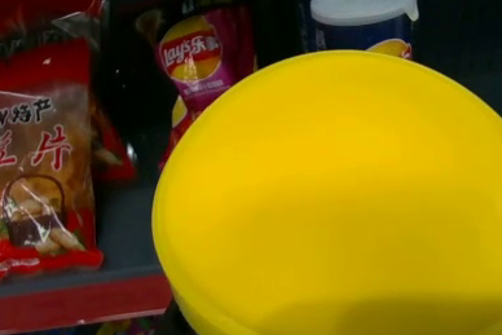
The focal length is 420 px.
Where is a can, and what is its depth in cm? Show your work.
Position in the image: (365, 12)
Edges: (311, 10), (413, 21)
Size in the image = sqrt((413 - 311)^2 + (21 - 10)^2) = 103 px
Physical size: about 6.5 cm
Depth = focal length * physical size / size in the image = 420 * 6.5 / 103 = 26.5 cm
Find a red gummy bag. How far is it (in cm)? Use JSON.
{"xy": [14, 104], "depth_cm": 44.5}
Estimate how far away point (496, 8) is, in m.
0.545
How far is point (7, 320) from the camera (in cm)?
39.9
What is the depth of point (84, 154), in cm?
44.5
